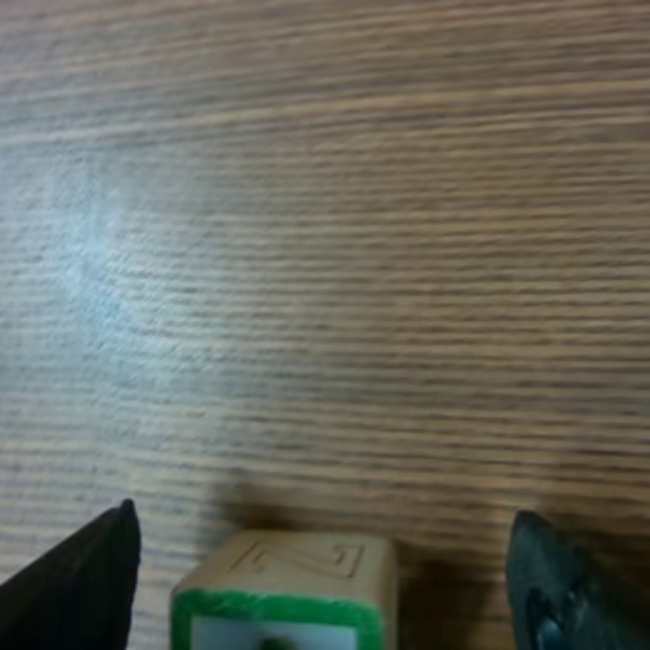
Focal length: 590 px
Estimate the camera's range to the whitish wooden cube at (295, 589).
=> 8.4 centimetres
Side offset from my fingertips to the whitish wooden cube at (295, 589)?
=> 0.4 centimetres to the left
